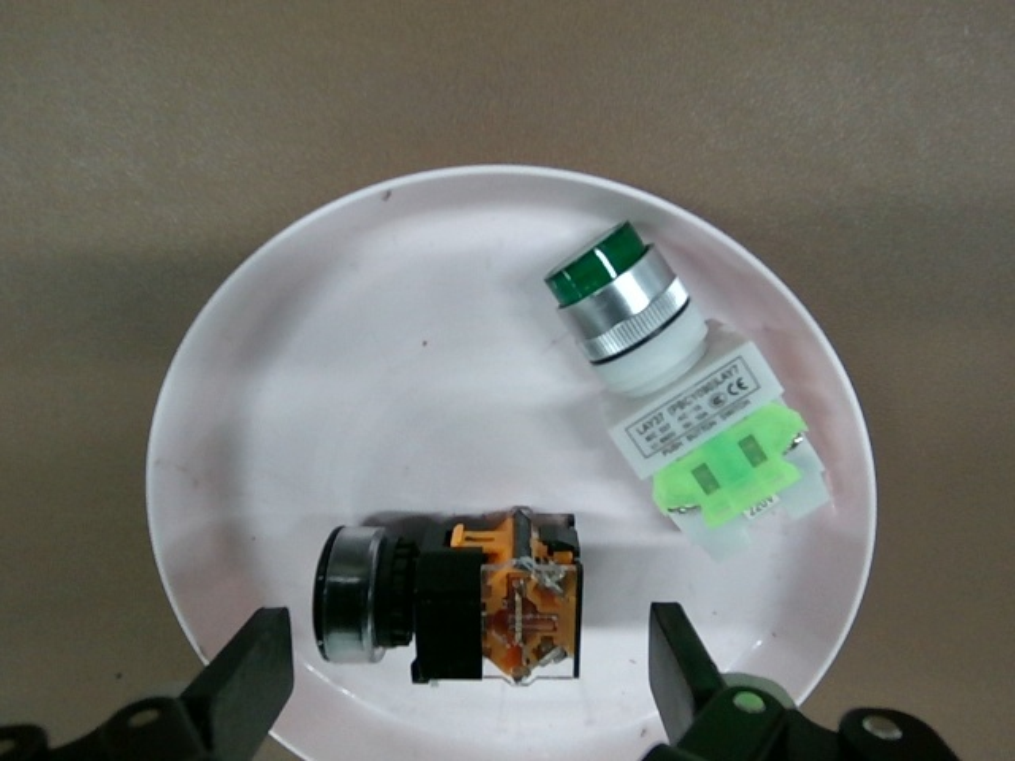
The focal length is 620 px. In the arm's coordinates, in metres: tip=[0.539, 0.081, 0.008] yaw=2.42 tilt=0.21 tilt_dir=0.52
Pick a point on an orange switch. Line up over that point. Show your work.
Orange switch: pixel (459, 600)
Spot straight below the gripper: (473, 619)
Offset right in the picture ≈ -0.001 m
Offset up in the picture ≈ 0.014 m
Picture right, in the arm's axes = (cos(yaw), sin(yaw)) = (cos(2.42), sin(2.42)) = (-0.751, 0.661)
Picture up, in the arm's axes = (-sin(yaw), cos(yaw)) = (-0.661, -0.751)
Move = offset right × picture right + offset up × picture up = -0.001 × (-0.751, 0.661) + 0.014 × (-0.661, -0.751) = (-0.009, -0.011) m
New position = tip + move = (0.539, 0.081) + (-0.009, -0.011) = (0.530, 0.070) m
Length of the move = √((-0.009)² + (-0.011)²) = 0.014 m
Lined up to begin with (within 0.02 m)? 0.014 < 0.02, so yes
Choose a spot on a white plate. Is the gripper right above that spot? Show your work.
White plate: pixel (363, 347)
Spot straight below the gripper: (473, 619)
Offset right in the picture ≈ -0.029 m
Offset up in the picture ≈ 0.071 m
Picture right, in the arm's axes = (cos(yaw), sin(yaw)) = (cos(2.42), sin(2.42)) = (-0.751, 0.661)
Picture up, in the arm's axes = (-sin(yaw), cos(yaw)) = (-0.661, -0.751)
Move = offset right × picture right + offset up × picture up = -0.029 × (-0.751, 0.661) + 0.071 × (-0.661, -0.751) = (-0.025, -0.072) m
New position = tip + move = (0.539, 0.081) + (-0.025, -0.072) = (0.514, 0.009) m
Length of the move = √((-0.025)² + (-0.072)²) = 0.076 m
Lined up (within 0.02 m)? 0.076 ≥ 0.02, so no
